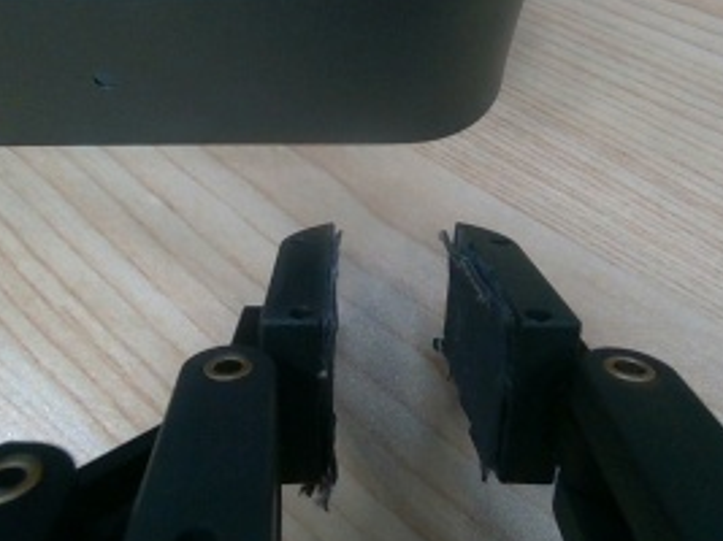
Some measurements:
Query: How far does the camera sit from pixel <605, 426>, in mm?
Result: 63 mm
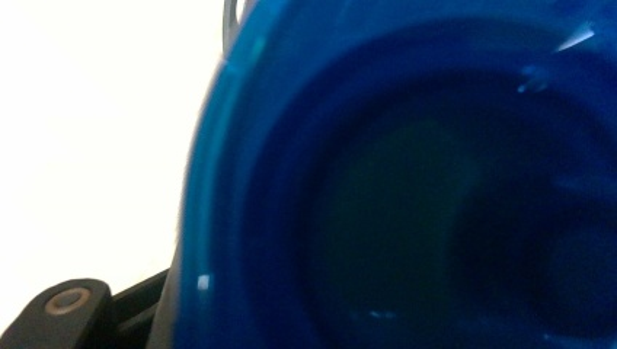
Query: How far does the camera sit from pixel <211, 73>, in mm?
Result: 182 mm
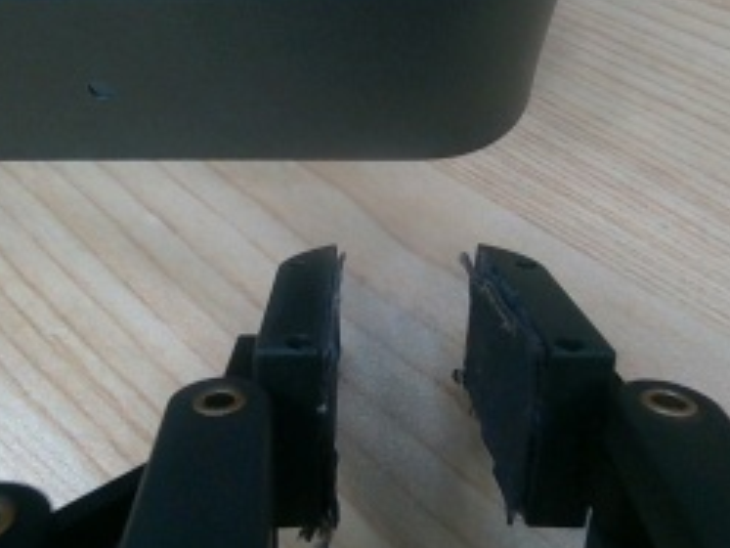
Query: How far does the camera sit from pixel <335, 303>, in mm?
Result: 87 mm
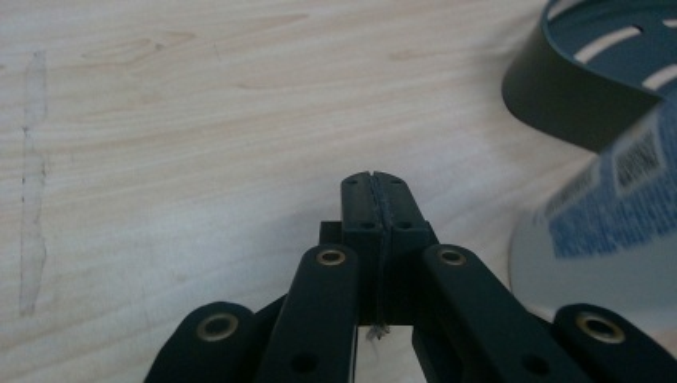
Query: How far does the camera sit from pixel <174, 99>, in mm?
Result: 181 mm
